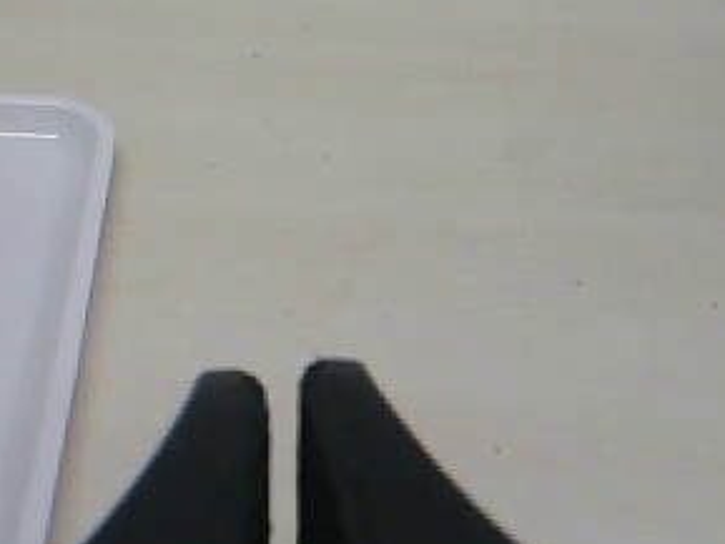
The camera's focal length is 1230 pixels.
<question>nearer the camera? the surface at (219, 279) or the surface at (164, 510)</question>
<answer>The surface at (164, 510)</answer>
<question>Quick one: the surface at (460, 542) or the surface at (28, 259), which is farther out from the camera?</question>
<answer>The surface at (28, 259)</answer>
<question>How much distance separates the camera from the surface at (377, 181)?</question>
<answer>46.4 cm</answer>
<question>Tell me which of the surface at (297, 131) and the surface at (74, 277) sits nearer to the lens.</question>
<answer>The surface at (74, 277)</answer>
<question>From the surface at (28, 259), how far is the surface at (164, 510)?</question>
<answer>34.0 cm</answer>
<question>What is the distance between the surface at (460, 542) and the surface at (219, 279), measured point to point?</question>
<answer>33.4 cm</answer>
